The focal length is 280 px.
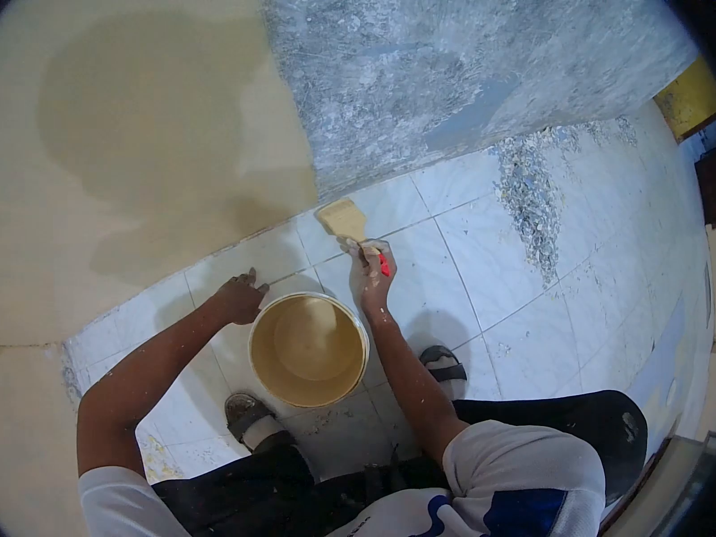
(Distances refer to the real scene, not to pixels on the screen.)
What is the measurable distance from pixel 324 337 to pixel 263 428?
0.268m

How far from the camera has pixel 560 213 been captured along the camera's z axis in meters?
0.648

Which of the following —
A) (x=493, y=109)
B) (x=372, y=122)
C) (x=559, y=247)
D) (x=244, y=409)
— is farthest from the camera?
(x=559, y=247)

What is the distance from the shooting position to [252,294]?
477 millimetres

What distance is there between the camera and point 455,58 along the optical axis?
270 millimetres

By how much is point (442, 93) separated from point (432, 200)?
0.301 m

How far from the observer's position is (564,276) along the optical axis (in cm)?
62.4

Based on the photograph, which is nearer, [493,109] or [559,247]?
[493,109]

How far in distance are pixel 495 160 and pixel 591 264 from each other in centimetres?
45.6

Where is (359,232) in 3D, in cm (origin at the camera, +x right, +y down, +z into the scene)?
(0.2, -7.1, 54.6)

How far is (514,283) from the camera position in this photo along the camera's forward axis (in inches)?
24.26

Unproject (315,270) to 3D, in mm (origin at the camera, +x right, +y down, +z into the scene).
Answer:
(-93, 5, 599)

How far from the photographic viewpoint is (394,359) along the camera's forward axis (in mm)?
472

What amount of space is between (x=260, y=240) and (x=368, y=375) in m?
0.386

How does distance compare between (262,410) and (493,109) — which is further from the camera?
(262,410)

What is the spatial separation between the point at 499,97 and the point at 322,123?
1.169ft

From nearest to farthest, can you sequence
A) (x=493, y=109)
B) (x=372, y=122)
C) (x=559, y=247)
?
1. (x=372, y=122)
2. (x=493, y=109)
3. (x=559, y=247)

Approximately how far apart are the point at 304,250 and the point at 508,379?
1.950 ft

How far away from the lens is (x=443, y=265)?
2.010ft

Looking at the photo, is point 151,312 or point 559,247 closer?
point 151,312

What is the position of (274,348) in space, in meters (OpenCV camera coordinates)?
(-0.166, 0.163, 0.524)

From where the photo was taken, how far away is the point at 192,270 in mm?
576

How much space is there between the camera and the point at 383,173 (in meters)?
0.583
